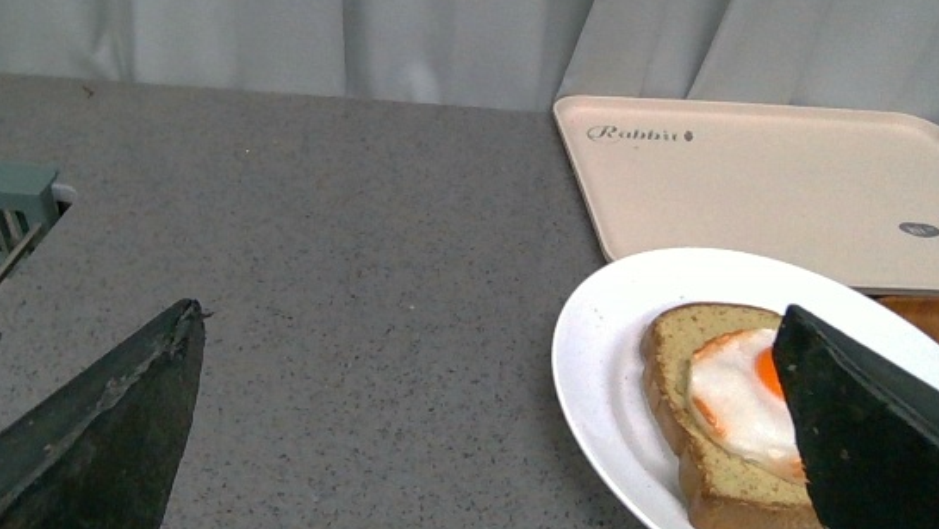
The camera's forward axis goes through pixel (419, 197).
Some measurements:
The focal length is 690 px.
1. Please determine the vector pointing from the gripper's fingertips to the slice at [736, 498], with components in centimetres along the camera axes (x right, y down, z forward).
(12.2, 10.7, 18.3)
